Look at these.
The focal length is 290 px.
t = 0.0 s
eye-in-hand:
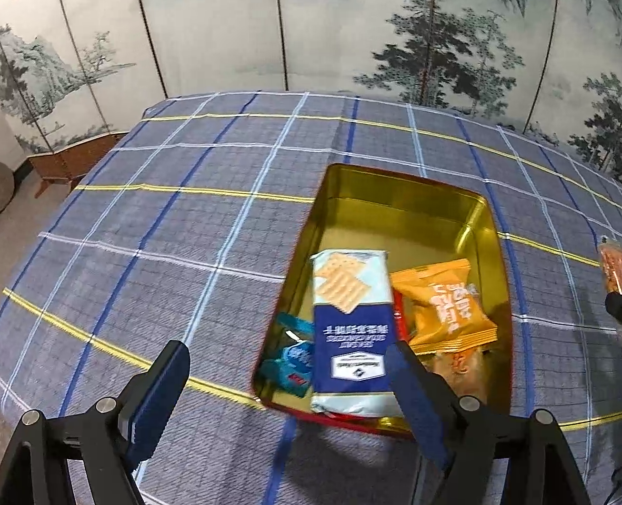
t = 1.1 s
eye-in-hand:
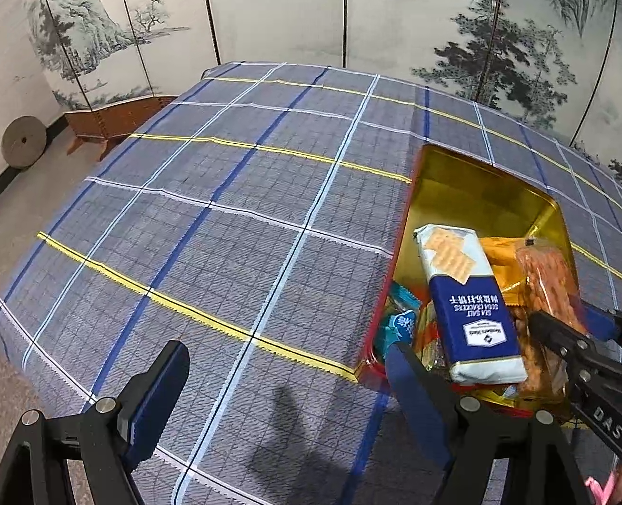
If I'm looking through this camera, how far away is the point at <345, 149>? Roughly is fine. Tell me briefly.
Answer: 342 mm.
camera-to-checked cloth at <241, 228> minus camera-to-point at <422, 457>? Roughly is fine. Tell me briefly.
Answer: 112 mm farther.
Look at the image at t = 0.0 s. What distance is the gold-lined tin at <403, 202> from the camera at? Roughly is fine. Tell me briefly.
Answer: Looks like 307 mm.
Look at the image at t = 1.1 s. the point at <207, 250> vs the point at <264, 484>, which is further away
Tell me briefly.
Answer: That's the point at <207, 250>.
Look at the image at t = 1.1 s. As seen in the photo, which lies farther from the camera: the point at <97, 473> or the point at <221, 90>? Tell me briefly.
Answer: It's the point at <221, 90>.
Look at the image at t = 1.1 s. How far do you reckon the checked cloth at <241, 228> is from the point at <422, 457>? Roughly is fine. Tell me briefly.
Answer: It's about 243 mm.
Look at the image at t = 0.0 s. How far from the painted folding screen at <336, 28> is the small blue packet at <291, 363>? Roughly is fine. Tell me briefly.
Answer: That's roughly 998 mm.
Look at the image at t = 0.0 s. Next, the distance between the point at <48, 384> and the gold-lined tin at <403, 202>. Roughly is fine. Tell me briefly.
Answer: Close to 425 mm.
